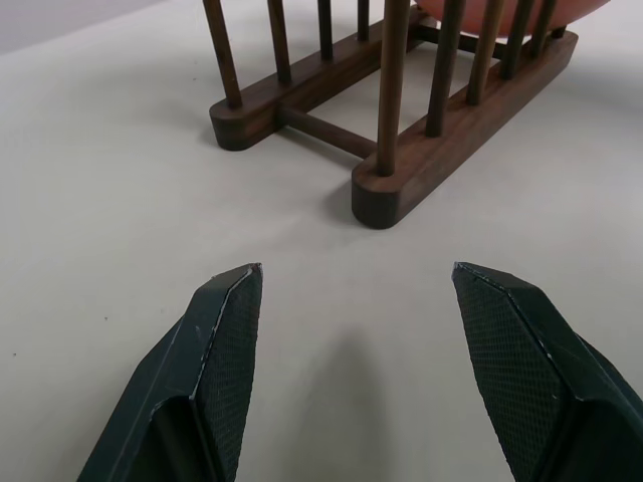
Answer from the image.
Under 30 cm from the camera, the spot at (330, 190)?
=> Yes
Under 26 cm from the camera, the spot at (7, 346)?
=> Yes
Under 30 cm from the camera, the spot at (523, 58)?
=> Yes
